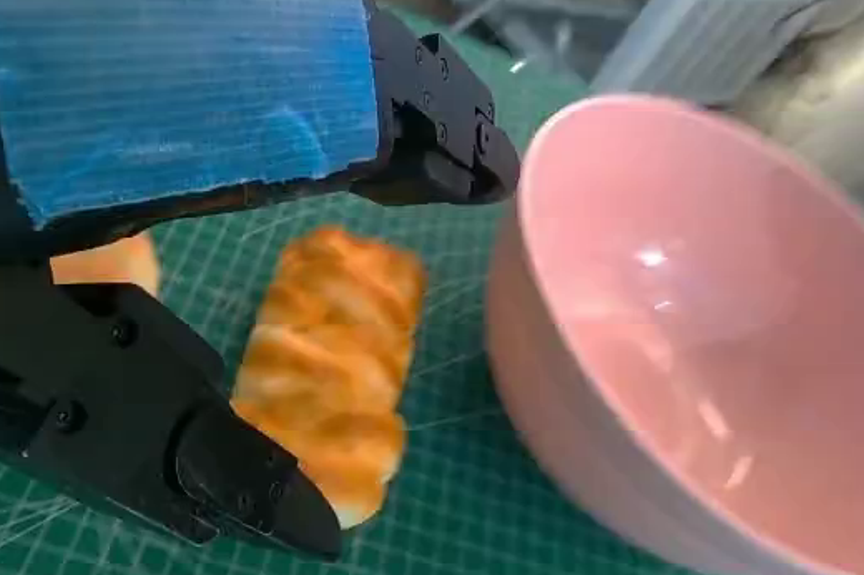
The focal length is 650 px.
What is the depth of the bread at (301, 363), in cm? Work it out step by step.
True size: about 5.5 cm
Edge pixels: (247, 345), (401, 397)
Size in the image = sqrt((401 - 247)^2 + (397 - 345)^2) = 163 px
Depth = focal length * true size / size in the image = 650 * 5.5 / 163 = 21.9 cm
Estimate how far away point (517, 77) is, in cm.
43.9
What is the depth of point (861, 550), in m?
0.215
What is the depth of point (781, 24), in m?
1.817
